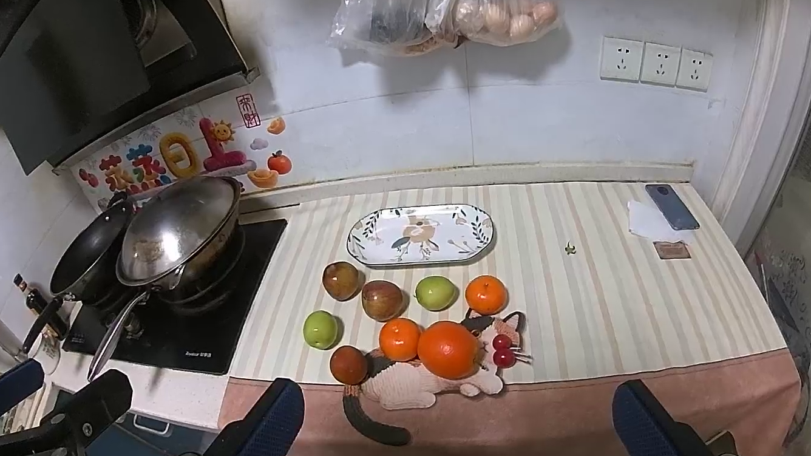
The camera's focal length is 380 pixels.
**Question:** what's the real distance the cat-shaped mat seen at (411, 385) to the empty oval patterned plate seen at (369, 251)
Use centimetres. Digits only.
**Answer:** 29.0

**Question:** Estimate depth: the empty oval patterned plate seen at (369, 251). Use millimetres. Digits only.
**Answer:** 701

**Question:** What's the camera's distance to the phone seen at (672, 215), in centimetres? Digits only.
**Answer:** 71.0

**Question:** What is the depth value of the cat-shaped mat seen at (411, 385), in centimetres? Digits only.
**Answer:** 52.0

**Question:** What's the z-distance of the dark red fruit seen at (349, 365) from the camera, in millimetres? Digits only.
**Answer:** 506

